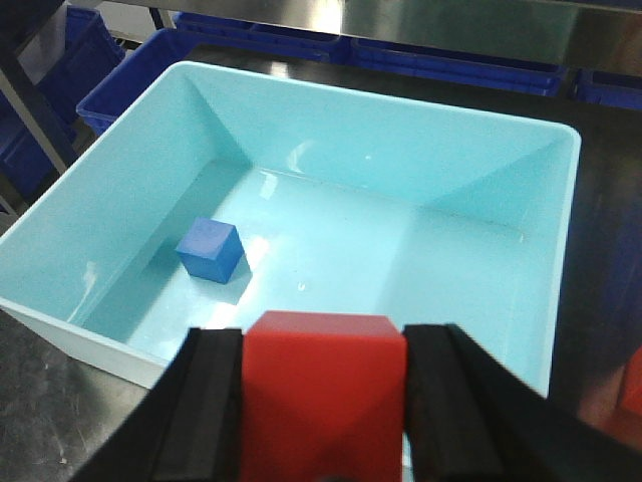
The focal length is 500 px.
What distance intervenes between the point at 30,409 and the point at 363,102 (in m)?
0.310

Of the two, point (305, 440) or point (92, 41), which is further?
point (92, 41)

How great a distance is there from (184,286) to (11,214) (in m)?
1.011

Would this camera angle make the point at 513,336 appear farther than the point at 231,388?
Yes

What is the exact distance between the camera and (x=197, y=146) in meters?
0.455

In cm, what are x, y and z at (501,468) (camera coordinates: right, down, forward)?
(2.8, 3.8, 7.7)

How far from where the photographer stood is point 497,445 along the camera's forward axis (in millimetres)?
81

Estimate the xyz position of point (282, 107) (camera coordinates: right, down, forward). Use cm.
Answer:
(-3.2, -9.4, 40.4)

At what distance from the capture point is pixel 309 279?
0.387 metres

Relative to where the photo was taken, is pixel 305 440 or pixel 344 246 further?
pixel 344 246

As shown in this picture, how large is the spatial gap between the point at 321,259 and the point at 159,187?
0.153 metres

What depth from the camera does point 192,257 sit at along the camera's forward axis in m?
0.370

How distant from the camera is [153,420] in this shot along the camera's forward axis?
0.081 meters

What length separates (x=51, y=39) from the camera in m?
1.196

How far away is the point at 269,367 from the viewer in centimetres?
10.1

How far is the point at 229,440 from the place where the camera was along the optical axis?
86 mm

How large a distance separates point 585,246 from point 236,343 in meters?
0.364
